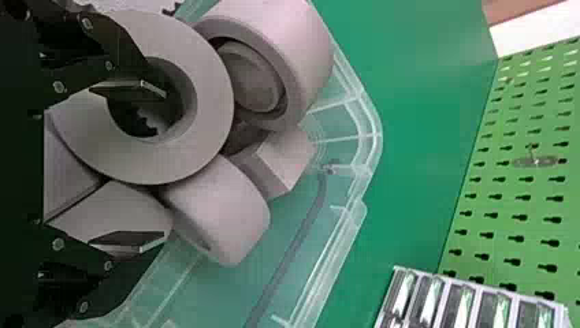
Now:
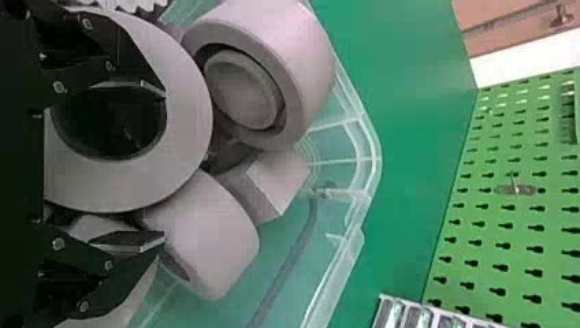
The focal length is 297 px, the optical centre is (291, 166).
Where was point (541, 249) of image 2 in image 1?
[558, 219]
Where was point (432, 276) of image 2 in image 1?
[448, 249]
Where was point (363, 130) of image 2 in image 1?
[363, 108]
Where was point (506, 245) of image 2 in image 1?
[523, 216]
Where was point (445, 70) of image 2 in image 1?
[460, 41]
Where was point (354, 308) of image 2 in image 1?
[368, 278]
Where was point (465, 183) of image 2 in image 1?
[482, 157]
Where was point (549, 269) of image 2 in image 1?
[566, 239]
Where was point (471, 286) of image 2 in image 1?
[486, 257]
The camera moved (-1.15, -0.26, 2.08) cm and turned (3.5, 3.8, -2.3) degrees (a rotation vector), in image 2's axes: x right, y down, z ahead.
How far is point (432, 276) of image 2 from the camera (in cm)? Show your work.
Match in image 1: (448, 249)
Lens distortion: small
Without the rotation = (448, 249) rotated by (-3.5, -3.8, 2.3) degrees = (423, 272)
Disparity in x = 423 - 432 = -9 px, too small to triangulate
Depth by eye: about 62.1 cm
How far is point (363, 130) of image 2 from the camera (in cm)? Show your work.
Match in image 1: (363, 108)
Lens distortion: small
Without the rotation = (363, 108) rotated by (-3.5, -3.8, 2.3) degrees = (344, 130)
Disparity in x = 344 - 363 = -19 px
Pixels from centre = 344 - 291 = 53 px
Depth = (focal length * move right - pixels from centre * move ahead) / disparity = (297 * (-1.15) - 53 * 2.08) / (-19) = (-341.55 - 110.24) / (-19) = -451.79 / (-19) = 23.8 cm
